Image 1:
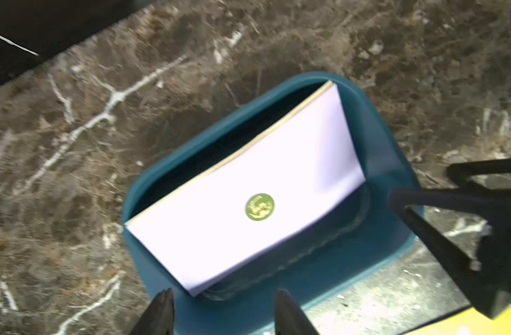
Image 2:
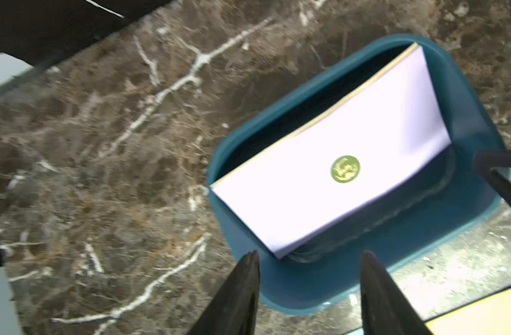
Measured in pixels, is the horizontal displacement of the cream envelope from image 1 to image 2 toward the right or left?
Right.
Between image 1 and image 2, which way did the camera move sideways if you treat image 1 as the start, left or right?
Left.
